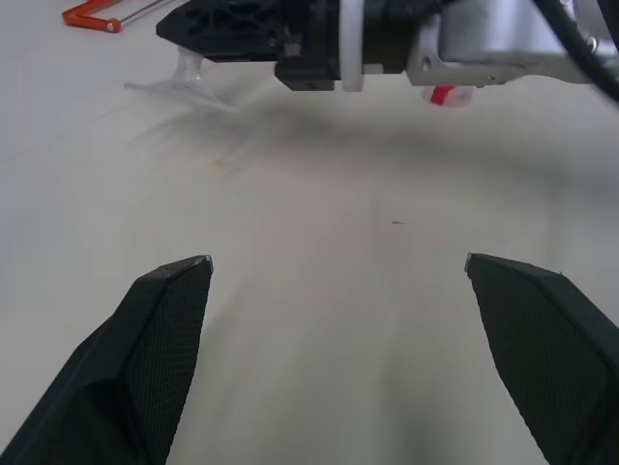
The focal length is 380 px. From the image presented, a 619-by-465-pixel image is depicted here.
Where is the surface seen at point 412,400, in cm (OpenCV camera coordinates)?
(3.5, 6.1, 13.7)

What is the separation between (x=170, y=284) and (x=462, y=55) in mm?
158

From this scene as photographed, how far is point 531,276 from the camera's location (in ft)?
0.255

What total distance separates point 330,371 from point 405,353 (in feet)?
0.099

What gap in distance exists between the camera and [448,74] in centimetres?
18.1

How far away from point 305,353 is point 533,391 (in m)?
0.092

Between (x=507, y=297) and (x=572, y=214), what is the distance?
0.179 meters

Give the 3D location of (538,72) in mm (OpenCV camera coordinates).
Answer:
(104, -74, 179)

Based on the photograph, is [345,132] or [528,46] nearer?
[528,46]

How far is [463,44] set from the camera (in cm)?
16.6

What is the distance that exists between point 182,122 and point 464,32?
0.198 metres

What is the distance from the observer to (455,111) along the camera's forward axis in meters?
0.312

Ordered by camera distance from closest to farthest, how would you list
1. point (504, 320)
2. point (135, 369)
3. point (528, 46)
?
point (135, 369), point (504, 320), point (528, 46)

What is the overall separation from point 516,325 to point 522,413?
0.018 m

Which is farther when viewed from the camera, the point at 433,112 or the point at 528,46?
the point at 433,112

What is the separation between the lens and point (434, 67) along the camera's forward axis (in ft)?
0.581

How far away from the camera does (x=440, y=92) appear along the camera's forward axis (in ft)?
1.056

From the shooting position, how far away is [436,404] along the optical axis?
134mm

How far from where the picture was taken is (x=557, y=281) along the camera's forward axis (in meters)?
0.075

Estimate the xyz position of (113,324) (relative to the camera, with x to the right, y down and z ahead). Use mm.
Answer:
(-34, 16, 65)

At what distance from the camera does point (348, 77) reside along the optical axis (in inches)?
7.64

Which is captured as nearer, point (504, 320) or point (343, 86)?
point (504, 320)

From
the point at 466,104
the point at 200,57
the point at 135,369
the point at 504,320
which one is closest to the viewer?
the point at 135,369
